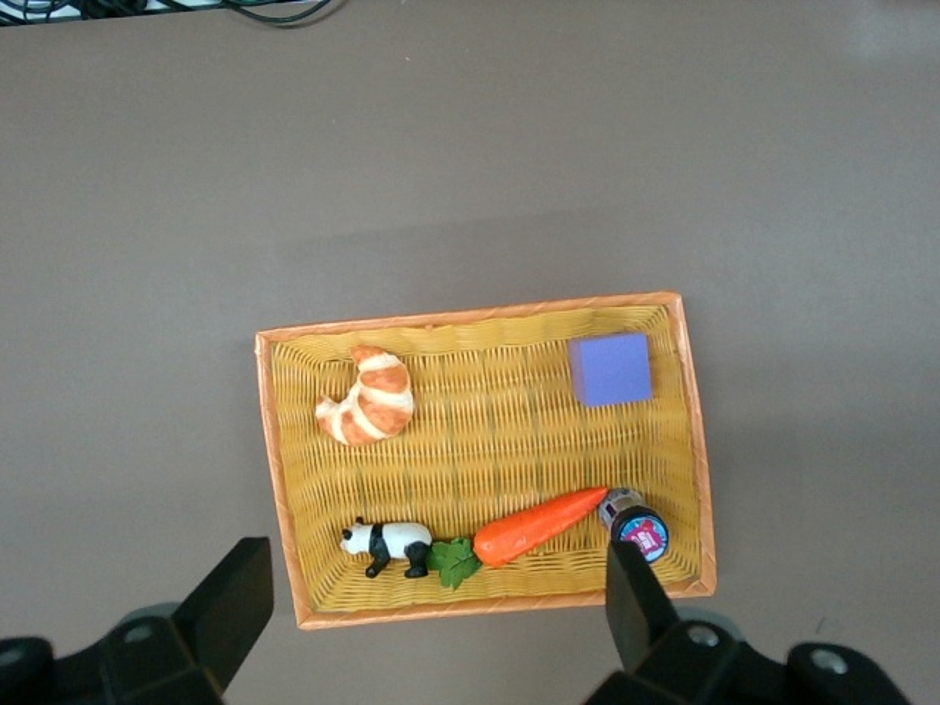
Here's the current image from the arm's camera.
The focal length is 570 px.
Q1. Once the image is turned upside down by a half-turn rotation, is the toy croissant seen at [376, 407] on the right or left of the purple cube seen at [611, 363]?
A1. right

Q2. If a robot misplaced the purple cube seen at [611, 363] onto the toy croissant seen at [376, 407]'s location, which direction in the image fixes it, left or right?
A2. right

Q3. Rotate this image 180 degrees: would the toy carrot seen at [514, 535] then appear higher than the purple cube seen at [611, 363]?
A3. yes

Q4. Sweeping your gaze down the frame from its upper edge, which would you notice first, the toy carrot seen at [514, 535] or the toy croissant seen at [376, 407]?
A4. the toy croissant

